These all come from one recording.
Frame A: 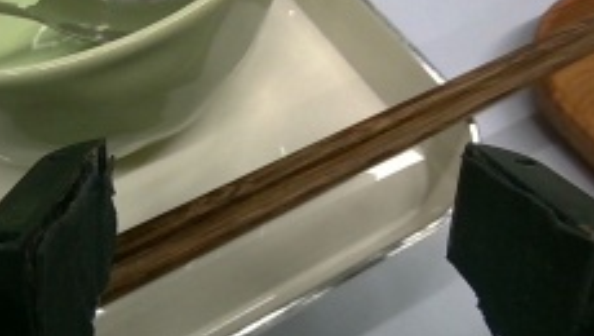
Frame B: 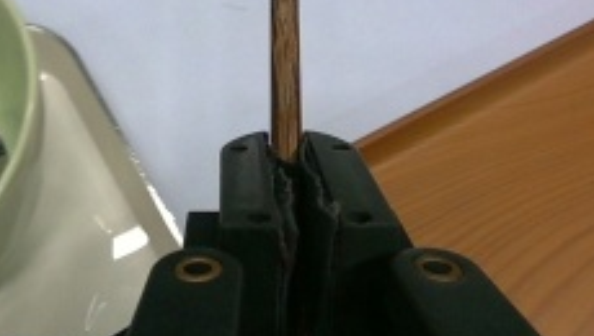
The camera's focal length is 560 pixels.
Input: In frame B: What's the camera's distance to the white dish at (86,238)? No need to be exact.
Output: Depth: 18 centimeters.
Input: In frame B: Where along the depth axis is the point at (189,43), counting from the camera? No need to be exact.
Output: The point at (189,43) sits about 22 centimeters away.
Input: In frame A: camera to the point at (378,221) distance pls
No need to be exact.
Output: Its depth is about 15 centimeters.
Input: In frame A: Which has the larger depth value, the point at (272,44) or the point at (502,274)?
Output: Probably the point at (272,44).
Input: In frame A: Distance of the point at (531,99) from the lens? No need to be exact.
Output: It's roughly 17 centimeters from the lens.
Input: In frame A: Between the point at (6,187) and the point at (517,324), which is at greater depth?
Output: Farther: the point at (6,187)
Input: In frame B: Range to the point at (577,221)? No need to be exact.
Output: 21 centimeters.
